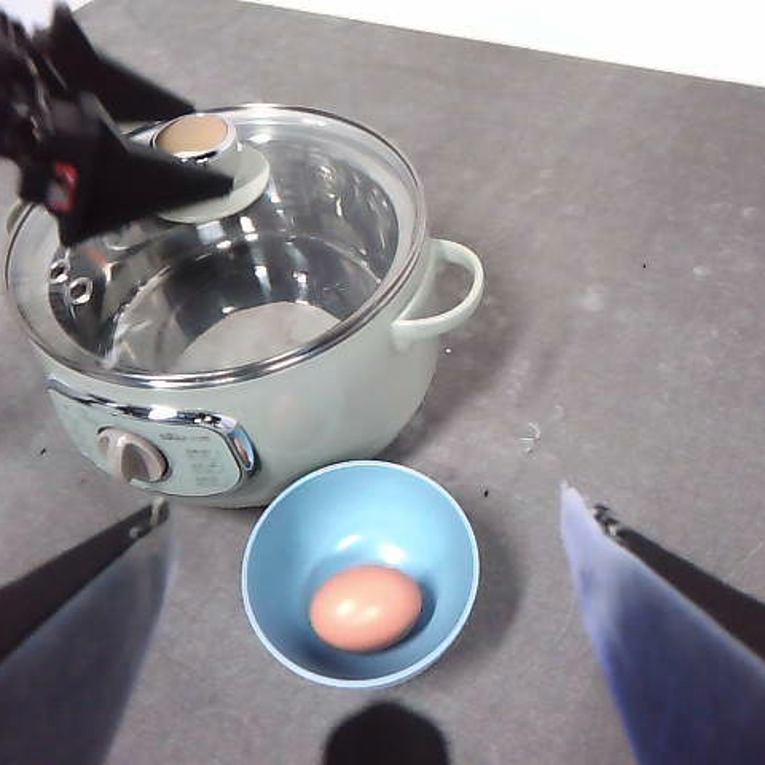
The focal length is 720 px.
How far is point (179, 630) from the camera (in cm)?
40.5
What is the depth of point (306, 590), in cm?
39.9
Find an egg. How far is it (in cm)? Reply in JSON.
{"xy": [365, 606], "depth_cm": 36.7}
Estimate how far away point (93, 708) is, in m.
0.100
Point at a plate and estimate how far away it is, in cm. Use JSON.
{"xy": [270, 544], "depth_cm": 38.9}
